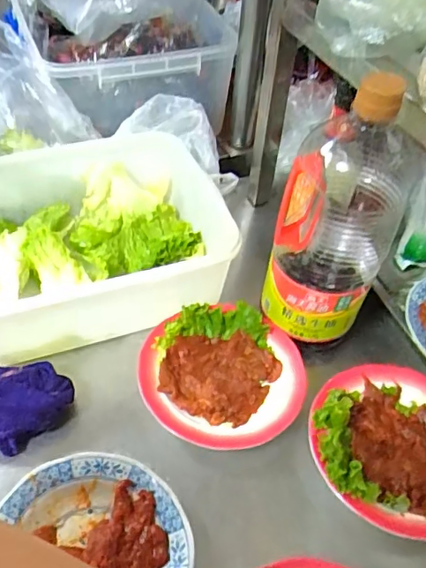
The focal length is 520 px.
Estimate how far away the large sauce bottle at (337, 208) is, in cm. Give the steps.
Edges: (388, 72), (299, 341)
True span ≈ 26.9 cm
Span in pixels = √((388 − 299)² + (341 − 72)²) = 283 px
Depth = focal length × true span / span in pixels = 520 × 26.9 / 283 = 49.4 cm
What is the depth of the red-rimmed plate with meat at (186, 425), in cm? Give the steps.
Edges: (137, 382), (307, 382)
True span ≈ 17.4 cm
Span in pixels = 307 − 137 = 170 px
Depth = focal length × true span / span in pixels = 520 × 17.4 / 170 = 53.2 cm
